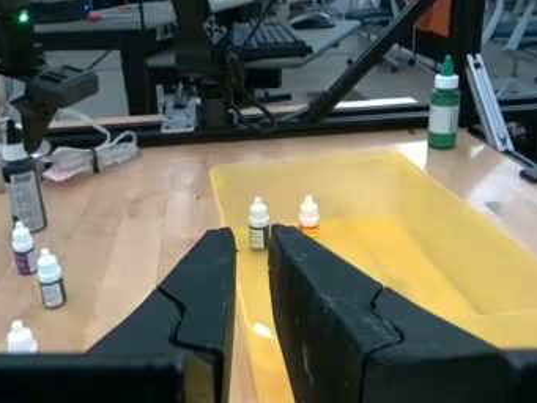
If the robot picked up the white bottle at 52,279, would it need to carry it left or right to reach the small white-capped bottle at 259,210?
right
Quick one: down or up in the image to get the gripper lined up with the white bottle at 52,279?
down
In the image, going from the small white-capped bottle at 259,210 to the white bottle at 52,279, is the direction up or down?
down
